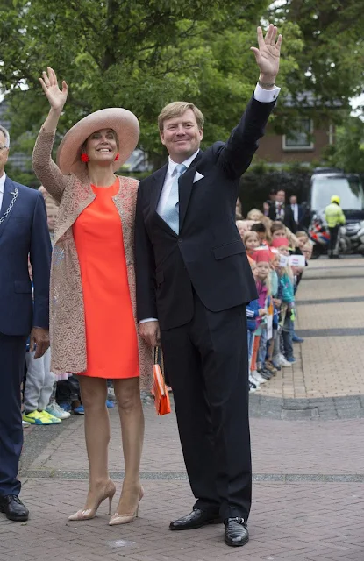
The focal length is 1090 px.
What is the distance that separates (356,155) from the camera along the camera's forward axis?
116 feet

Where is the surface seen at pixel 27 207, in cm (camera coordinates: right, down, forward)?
(-86, -41, 607)

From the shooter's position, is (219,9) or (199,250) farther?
(219,9)

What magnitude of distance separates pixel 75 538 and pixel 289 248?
8754 mm

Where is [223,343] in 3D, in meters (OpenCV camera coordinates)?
(0.21, 0.32, 5.53)

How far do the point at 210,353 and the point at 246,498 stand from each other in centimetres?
76

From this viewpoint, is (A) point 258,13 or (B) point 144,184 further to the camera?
(A) point 258,13

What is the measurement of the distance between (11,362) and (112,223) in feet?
3.23

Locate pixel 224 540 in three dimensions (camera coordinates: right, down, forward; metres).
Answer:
(0.21, 1.30, 5.44)

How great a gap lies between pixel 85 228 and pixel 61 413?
3485mm

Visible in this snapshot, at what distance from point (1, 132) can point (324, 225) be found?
82.2 ft

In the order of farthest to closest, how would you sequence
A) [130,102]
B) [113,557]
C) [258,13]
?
1. [258,13]
2. [130,102]
3. [113,557]

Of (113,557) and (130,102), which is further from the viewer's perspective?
(130,102)

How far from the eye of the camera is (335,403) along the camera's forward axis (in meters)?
10.3

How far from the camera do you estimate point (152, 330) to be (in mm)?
5719

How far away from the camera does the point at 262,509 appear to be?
19.9 feet

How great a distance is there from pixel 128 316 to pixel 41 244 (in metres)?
0.67

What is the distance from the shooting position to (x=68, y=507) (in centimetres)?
616

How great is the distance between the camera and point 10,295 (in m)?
5.97

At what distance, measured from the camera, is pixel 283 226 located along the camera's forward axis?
44.6 feet

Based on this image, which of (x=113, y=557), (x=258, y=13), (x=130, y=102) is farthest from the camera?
(x=258, y=13)

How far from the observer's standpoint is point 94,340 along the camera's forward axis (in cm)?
582

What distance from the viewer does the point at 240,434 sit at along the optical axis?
220 inches
